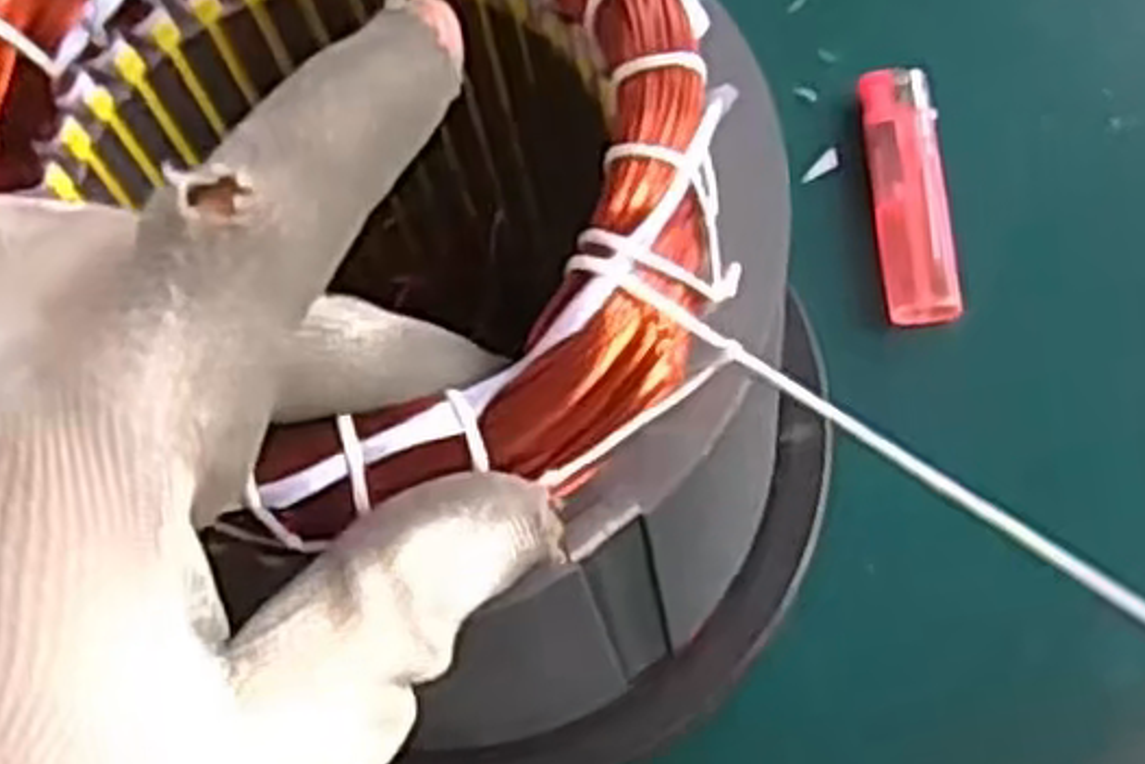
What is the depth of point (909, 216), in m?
0.40
